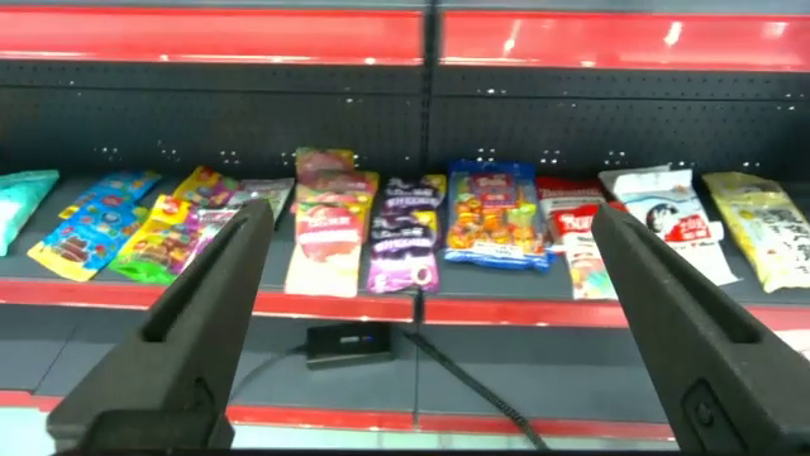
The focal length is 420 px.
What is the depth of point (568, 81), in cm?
66.5
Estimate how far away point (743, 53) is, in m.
0.322
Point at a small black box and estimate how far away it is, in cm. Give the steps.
Pixel: (348, 342)
Opposite edges: (306, 348), (389, 340)
Apparent size = √((389 - 306)² + (348 - 340)²) = 83 px
True size ≈ 18.9 cm
Distance = focal length · true size / apparent size = 420 · 18.9 / 83 = 95.6 cm
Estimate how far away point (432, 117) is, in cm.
72.0
